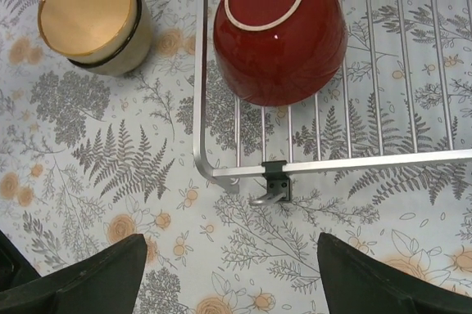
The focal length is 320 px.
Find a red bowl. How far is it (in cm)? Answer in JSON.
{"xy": [279, 41], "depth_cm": 22.9}
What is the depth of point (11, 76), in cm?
49.7
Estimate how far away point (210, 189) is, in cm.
34.2
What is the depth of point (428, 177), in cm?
27.1
